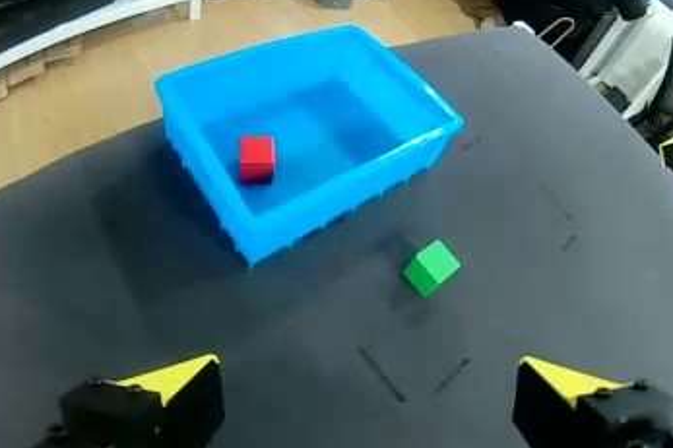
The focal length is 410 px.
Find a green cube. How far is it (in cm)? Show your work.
Position in the image: (433, 264)
Endpoints: (413, 287), (448, 251)
Span in pixels = √((448 - 413)² + (287 - 251)²) = 50 px
Physical span ≈ 4.1 cm
Depth = focal length · physical span / span in pixels = 410 · 4.1 / 50 = 33.6 cm
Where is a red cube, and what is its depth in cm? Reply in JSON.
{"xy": [256, 161], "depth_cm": 32.2}
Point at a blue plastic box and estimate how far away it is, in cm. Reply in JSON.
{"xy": [355, 123], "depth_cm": 42.2}
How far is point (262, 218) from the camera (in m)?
0.25
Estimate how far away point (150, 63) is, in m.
1.37
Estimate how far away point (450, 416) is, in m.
0.28
